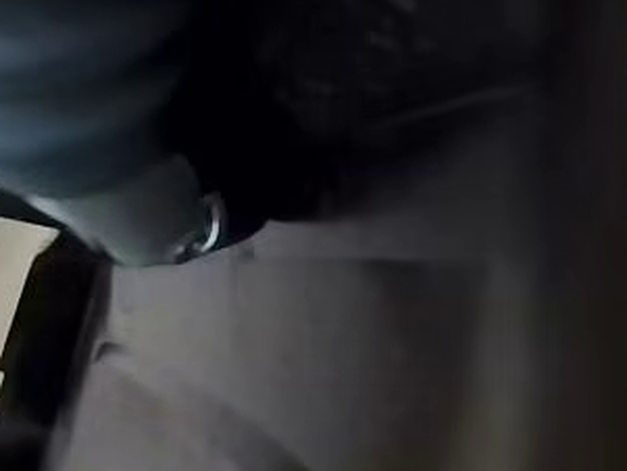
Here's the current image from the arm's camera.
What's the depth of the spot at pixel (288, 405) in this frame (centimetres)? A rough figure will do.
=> 13 centimetres or so.
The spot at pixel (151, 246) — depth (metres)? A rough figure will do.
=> It's 0.11 metres away.
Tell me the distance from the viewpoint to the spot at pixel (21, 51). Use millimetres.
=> It's 75 millimetres away.
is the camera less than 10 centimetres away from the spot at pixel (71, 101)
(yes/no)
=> yes
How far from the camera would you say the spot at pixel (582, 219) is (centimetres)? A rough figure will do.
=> 9 centimetres, roughly.
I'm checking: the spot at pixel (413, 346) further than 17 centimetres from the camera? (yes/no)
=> no
